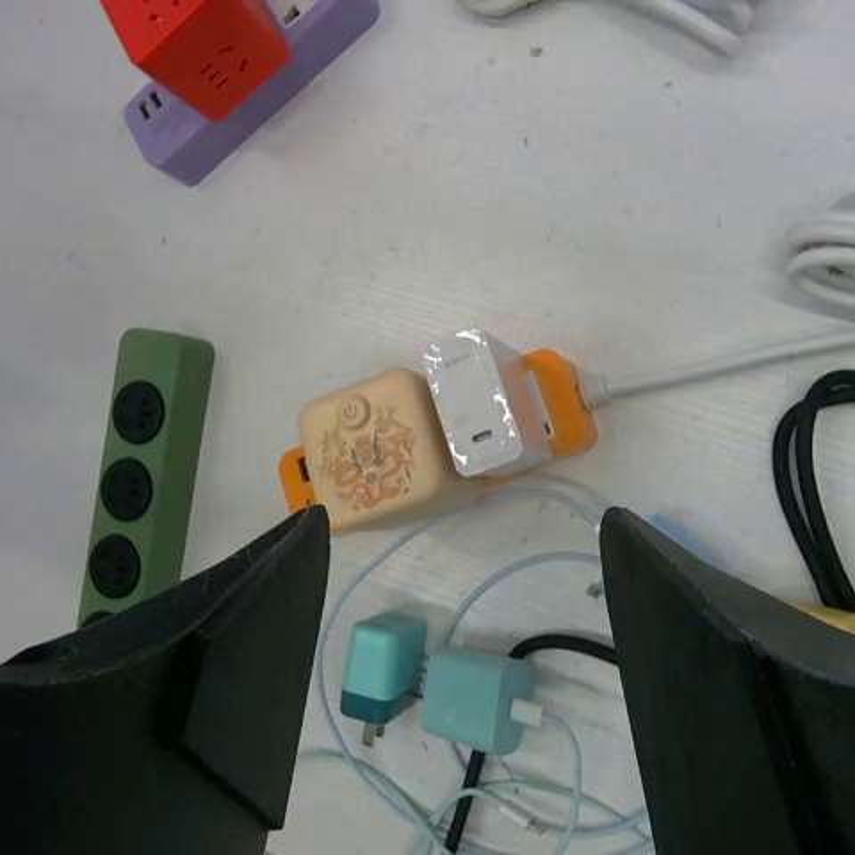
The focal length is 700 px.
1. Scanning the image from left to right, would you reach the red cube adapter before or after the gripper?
before
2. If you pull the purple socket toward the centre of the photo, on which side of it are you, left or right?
right
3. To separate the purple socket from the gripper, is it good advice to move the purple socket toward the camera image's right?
no
